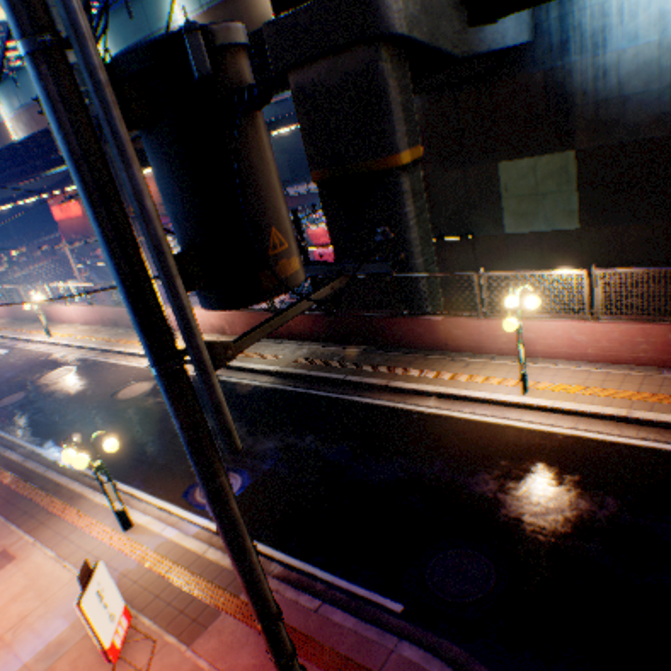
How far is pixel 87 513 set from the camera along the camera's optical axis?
11.7 meters

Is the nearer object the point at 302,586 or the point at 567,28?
the point at 302,586

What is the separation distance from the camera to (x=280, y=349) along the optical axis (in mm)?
18155

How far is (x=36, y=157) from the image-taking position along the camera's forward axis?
34.5 meters

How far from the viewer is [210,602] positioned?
8.59 metres

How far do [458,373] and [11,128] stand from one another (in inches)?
1063

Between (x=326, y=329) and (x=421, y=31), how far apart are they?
854 centimetres

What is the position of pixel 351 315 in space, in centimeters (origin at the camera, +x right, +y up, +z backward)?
(45, 54, -1657)

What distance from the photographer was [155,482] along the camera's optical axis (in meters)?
12.7

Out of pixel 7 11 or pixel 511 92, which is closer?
pixel 7 11

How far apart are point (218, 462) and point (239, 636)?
5605 mm

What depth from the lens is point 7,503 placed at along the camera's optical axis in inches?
510

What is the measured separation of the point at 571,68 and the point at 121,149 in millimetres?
21802

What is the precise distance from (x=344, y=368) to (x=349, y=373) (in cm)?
42

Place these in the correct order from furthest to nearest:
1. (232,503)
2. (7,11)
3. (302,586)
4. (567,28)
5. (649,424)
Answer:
(567,28) → (649,424) → (302,586) → (232,503) → (7,11)

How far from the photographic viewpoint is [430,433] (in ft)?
39.6

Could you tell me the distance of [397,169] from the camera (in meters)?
15.6

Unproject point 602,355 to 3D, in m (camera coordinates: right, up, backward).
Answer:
(5.95, -0.49, -12.61)

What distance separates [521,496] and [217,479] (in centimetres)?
748

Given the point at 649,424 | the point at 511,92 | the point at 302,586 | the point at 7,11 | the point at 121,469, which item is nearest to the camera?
the point at 7,11

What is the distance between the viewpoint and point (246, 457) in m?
12.8

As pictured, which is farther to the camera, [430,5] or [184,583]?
[430,5]

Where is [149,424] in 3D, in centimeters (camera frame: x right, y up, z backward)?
(-554, -268, -1568)
